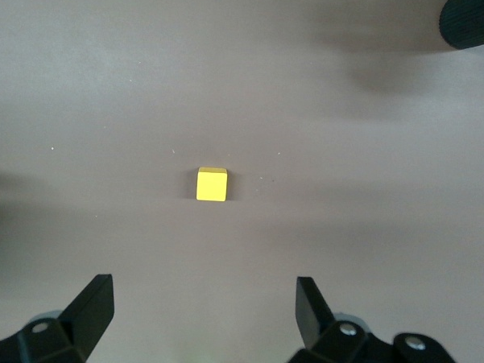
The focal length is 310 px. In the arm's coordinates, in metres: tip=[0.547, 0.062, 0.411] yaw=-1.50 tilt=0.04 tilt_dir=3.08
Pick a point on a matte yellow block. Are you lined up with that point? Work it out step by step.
Matte yellow block: pixel (212, 185)
Going straight down, the gripper lands at: (221, 169)
Gap right in the picture ≈ -0.015 m
Gap up in the picture ≈ -0.024 m
Picture right, in the arm's axes = (cos(yaw), sin(yaw)) = (cos(-1.50), sin(-1.50)) = (0.071, -0.997)
Picture up, in the arm's axes = (-sin(yaw), cos(yaw)) = (0.997, 0.071)
Move = gap right × picture right + gap up × picture up = -0.015 × (0.071, -0.997) + (-0.024) × (0.997, 0.071) = (-0.025, 0.013) m
Target = tip + move = (0.547, 0.062) + (-0.025, 0.013) = (0.522, 0.075) m
Distance to move = √((-0.025)² + 0.013²) = 0.028 m
Lined up (within 0.02 m)? 0.028 ≥ 0.02, so no
